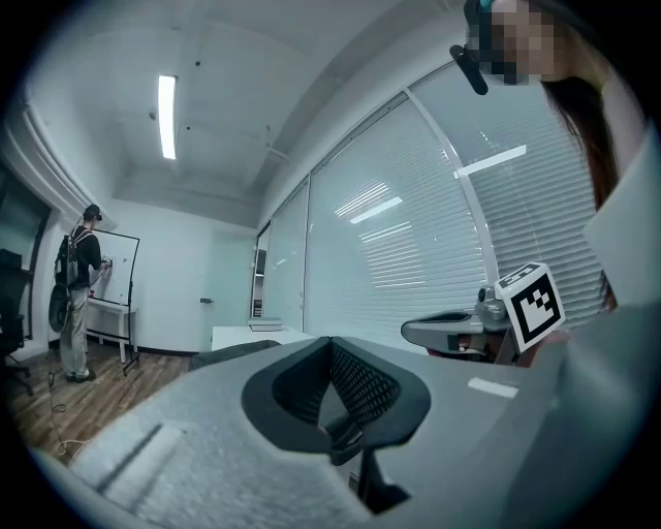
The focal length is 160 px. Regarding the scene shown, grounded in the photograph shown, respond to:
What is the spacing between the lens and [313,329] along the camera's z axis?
103.2cm

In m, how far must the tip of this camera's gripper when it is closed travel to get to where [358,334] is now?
0.70

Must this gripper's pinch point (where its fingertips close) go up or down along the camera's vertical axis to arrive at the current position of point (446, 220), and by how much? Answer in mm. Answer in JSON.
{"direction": "up", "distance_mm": 209}

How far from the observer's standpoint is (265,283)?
2.04 metres

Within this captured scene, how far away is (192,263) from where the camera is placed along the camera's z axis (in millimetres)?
2262

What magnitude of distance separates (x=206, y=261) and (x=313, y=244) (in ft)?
8.12

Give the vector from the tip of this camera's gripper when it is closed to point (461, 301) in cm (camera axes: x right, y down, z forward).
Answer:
(42.5, 7.6, 30.7)

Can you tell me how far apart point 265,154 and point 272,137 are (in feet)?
1.29

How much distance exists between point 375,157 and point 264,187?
10.605 feet

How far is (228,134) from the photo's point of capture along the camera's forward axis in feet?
6.13

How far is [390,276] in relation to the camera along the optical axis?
2.143 ft

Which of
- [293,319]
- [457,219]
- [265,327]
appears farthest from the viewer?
[293,319]

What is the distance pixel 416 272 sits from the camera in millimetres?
564

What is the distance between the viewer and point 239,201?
3038mm

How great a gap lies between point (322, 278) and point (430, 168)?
0.87 metres

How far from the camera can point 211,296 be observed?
2367 millimetres

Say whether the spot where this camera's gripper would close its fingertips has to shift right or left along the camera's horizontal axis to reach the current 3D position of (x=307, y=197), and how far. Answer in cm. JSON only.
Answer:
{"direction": "left", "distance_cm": 22.9}

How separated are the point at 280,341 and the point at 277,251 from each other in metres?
1.23

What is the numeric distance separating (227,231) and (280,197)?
4.888 ft

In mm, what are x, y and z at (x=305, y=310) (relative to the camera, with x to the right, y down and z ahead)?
(-190, 369, 1149)

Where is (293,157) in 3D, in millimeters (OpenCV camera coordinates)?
(-564, -1634, 2123)

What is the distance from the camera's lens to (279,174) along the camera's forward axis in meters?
2.58

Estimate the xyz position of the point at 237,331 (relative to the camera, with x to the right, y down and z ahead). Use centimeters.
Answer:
(-69.1, 51.4, 100.1)

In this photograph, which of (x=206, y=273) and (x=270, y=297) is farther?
(x=206, y=273)

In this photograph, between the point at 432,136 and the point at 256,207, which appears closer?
the point at 432,136

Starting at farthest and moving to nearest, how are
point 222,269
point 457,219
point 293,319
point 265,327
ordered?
point 222,269 > point 293,319 > point 265,327 > point 457,219

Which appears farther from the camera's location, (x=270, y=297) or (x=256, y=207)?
(x=256, y=207)
